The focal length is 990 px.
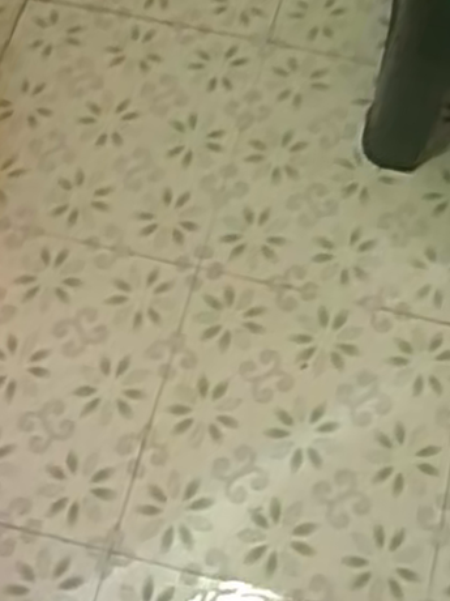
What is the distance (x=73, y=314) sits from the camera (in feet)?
3.537

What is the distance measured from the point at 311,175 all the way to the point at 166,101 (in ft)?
0.703

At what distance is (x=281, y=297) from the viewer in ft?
3.484

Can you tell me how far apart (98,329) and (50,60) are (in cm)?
36.7

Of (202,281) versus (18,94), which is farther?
(18,94)

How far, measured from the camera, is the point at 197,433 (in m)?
1.019

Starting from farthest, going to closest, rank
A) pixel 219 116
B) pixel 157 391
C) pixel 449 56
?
pixel 219 116 > pixel 157 391 > pixel 449 56

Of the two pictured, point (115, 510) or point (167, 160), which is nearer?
point (115, 510)

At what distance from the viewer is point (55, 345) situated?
3.509ft

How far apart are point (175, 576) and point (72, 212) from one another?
423 millimetres

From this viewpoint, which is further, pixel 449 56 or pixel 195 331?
pixel 195 331

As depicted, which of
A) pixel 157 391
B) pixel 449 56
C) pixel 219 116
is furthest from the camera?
pixel 219 116

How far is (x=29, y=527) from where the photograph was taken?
3.287 ft

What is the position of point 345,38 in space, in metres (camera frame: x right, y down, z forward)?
(0.143, -0.314, 1.170)

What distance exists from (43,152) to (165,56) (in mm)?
186

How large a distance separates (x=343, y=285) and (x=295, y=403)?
14.0 cm

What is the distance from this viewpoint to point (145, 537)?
98.2cm

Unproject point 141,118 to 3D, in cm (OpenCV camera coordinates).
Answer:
(-9.7, -21.4, 117.0)

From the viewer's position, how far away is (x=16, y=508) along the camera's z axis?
3.310 feet

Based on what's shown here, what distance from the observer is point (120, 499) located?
1.000 meters

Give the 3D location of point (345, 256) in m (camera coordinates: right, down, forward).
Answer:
(0.131, -0.048, 1.074)

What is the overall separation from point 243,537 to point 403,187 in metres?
0.413

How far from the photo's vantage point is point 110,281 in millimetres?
1083
